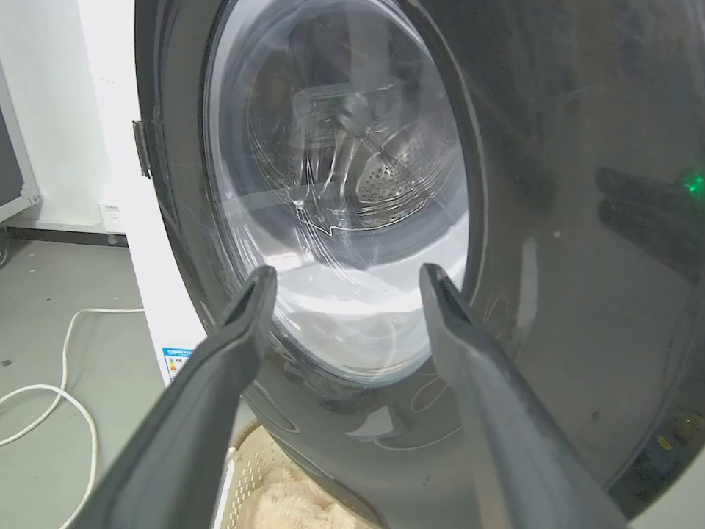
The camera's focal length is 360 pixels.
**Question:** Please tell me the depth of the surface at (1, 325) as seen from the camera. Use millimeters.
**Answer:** 805

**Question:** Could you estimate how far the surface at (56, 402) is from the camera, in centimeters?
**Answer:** 64.4

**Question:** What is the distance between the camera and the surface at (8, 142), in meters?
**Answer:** 0.914

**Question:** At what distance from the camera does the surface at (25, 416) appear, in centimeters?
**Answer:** 61.5

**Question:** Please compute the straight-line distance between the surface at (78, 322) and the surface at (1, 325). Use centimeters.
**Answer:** 17.7

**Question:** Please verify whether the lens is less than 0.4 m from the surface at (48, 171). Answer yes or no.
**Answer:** no

